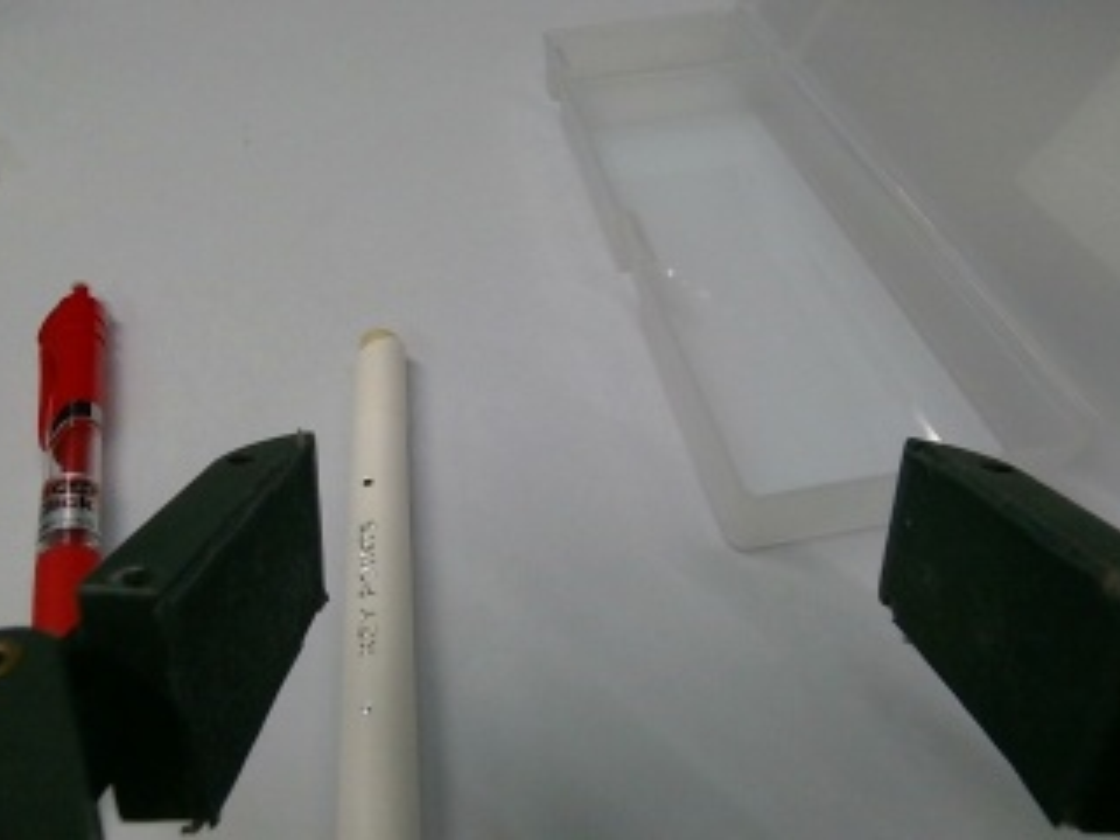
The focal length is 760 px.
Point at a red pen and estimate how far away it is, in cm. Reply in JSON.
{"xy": [71, 334], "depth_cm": 19.6}
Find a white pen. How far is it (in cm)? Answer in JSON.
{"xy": [376, 761], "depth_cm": 12.1}
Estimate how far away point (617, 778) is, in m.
0.127
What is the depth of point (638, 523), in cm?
15.9
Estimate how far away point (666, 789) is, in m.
0.125
